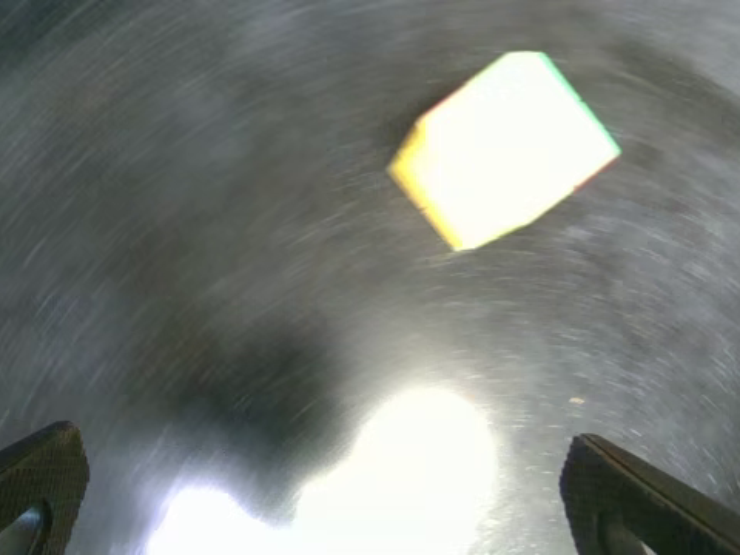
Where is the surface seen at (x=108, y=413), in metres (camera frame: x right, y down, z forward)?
(-0.107, 0.056, 0.197)

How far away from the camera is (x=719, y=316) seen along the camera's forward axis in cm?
25.3

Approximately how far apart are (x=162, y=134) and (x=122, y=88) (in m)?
0.029

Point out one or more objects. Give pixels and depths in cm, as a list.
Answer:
- cube [504,148]: 19.8 cm

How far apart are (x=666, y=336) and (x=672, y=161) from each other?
0.088 meters

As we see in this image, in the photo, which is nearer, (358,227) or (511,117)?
(511,117)

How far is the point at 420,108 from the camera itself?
0.812 ft

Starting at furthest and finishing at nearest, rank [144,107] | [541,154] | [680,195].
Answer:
[680,195], [144,107], [541,154]

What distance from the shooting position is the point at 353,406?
216 millimetres

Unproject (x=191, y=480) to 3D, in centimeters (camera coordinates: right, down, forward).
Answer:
(-7.3, 8.3, 19.8)

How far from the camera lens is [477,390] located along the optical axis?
0.226m

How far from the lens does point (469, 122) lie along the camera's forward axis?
0.198m

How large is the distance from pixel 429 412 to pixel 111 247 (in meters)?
0.155

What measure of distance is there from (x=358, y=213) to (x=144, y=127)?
10.5 centimetres

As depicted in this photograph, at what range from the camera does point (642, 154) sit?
0.263 meters

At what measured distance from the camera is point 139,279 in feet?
0.686

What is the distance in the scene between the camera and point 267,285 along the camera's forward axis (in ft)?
0.717

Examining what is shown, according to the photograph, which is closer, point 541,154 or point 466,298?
point 541,154
